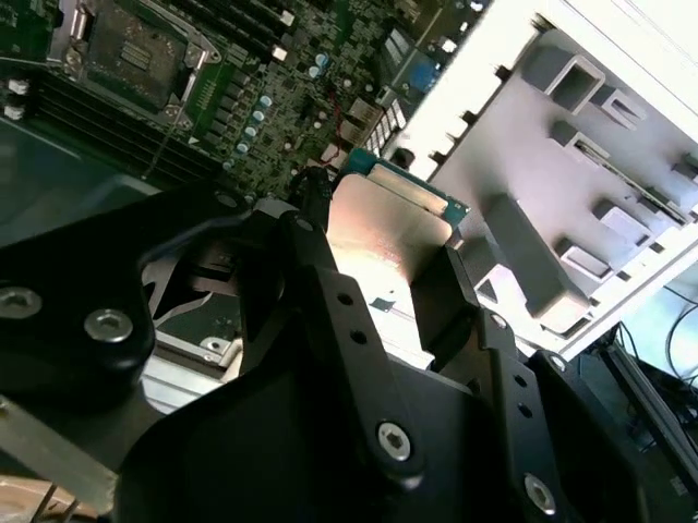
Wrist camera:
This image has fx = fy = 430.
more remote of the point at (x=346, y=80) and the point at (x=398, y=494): The point at (x=346, y=80)
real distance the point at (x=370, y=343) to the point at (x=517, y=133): 31.9 centimeters
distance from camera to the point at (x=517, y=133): 34.7 centimeters
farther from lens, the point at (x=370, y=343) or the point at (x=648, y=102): The point at (x=648, y=102)
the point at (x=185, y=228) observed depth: 9.2 centimeters
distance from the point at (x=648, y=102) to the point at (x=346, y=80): 23.8 centimeters
